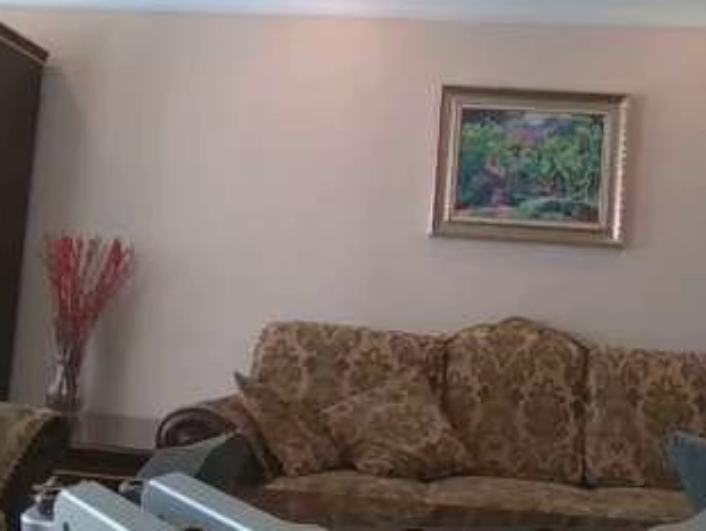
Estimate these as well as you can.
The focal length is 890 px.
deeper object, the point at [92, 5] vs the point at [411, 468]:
the point at [92, 5]
